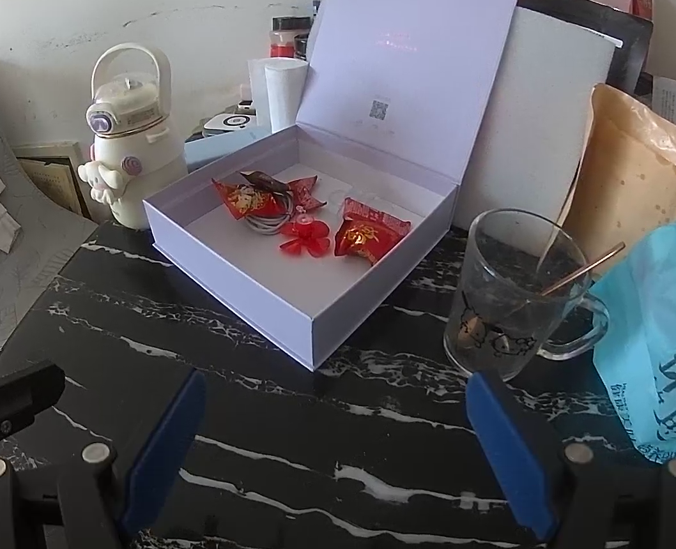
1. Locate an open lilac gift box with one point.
<236, 283>
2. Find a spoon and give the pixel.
<584, 269>
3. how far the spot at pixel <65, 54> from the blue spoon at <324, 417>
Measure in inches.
There isn't a blue spoon in this view.
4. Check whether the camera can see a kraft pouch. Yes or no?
yes
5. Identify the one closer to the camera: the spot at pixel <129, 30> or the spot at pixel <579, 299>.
The spot at pixel <579, 299> sits closer.
